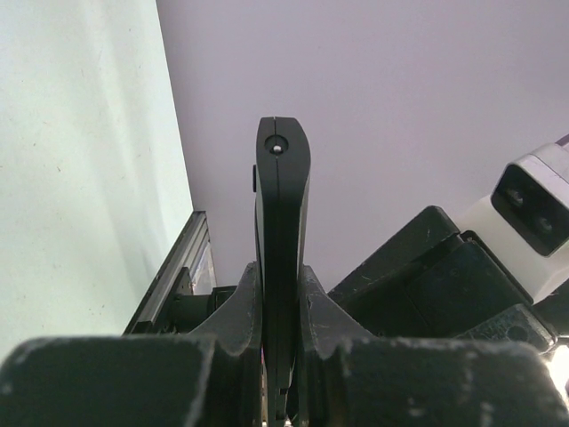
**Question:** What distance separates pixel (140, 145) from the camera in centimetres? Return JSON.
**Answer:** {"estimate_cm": 49.2}

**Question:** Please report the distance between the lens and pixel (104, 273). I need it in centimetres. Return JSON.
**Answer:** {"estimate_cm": 38.3}

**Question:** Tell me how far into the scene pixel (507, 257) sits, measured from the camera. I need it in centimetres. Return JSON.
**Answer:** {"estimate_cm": 18.9}

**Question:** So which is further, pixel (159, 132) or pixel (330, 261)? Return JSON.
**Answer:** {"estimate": "pixel (330, 261)"}

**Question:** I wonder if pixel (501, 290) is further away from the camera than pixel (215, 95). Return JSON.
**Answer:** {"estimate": false}

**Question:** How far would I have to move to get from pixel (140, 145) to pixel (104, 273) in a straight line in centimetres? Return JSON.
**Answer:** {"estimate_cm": 19.7}

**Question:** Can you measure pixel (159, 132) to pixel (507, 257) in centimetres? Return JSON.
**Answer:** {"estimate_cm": 53.0}

